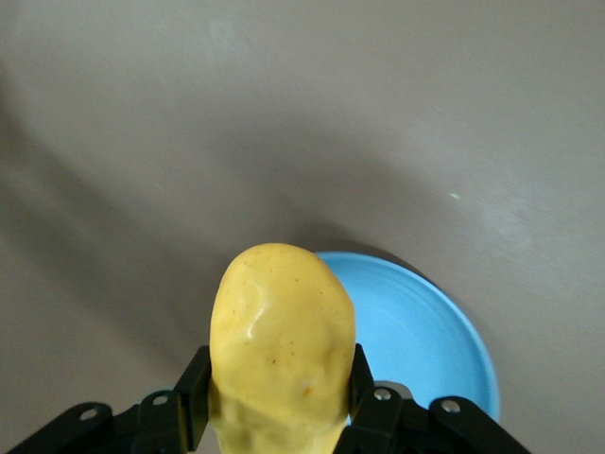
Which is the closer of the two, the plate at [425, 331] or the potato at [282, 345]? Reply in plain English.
Closer: the potato
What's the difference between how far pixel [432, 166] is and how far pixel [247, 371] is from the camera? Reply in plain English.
12.3 cm behind.
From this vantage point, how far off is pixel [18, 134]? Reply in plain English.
Close to 34.0 cm.
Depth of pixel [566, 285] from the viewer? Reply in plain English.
Pixel [566, 285] sits about 22.8 cm away.
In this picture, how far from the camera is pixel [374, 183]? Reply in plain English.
That's 25.4 cm.
